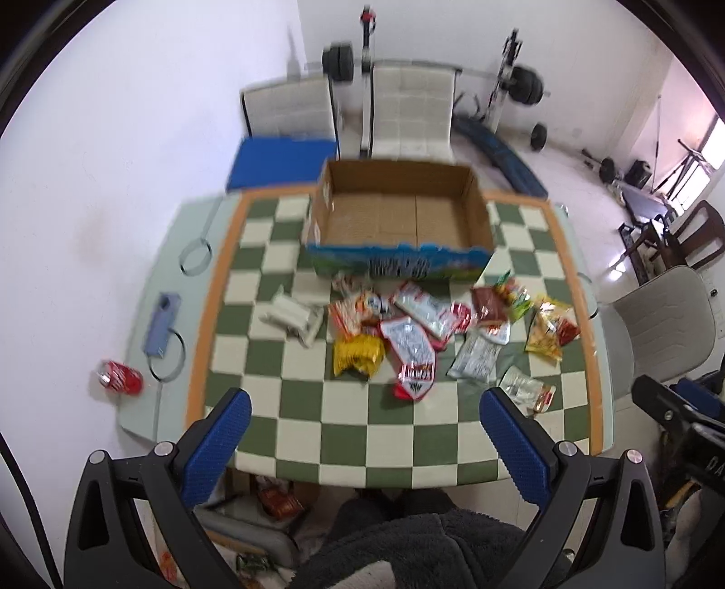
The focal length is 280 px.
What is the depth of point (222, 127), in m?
0.788
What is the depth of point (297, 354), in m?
0.476
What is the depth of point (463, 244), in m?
0.549
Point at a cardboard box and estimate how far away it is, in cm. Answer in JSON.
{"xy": [381, 217], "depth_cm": 58.3}
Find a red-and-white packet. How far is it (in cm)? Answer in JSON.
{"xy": [408, 340], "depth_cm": 46.1}
